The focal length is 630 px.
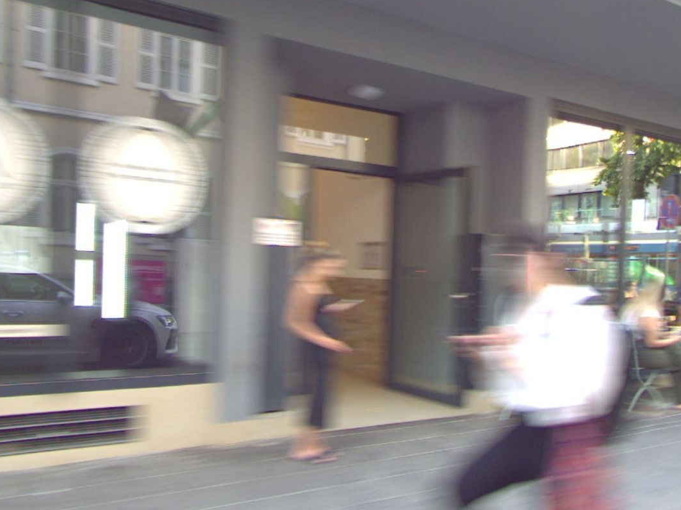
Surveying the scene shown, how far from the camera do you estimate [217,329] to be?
469 centimetres

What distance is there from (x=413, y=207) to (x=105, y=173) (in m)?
5.84

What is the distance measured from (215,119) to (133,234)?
103cm

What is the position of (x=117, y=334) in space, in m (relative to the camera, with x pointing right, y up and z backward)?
(-2.52, -0.87, -6.93)

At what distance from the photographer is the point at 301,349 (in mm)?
4419

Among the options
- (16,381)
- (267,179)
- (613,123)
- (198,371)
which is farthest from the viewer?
(16,381)

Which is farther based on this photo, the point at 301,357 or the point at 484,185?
the point at 484,185

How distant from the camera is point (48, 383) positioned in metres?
9.91

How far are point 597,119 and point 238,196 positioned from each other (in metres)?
4.84

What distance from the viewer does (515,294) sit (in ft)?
7.74

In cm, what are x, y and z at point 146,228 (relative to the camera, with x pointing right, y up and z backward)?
(-139, 18, -446)

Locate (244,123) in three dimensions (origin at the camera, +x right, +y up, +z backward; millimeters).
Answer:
(-748, 970, -4848)

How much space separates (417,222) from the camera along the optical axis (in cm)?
946

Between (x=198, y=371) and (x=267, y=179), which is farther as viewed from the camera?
(x=267, y=179)

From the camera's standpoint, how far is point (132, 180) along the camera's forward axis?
438 centimetres

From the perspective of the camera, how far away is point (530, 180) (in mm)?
6754

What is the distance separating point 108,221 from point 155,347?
3.13 feet

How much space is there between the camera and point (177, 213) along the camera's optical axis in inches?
180

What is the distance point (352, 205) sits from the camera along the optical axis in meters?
8.15

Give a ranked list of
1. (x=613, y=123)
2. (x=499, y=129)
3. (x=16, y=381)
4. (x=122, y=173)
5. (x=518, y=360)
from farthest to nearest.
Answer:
(x=16, y=381) → (x=613, y=123) → (x=499, y=129) → (x=122, y=173) → (x=518, y=360)

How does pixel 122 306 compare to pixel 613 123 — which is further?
pixel 613 123

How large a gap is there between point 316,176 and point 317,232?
761mm

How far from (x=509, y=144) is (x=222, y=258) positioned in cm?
355
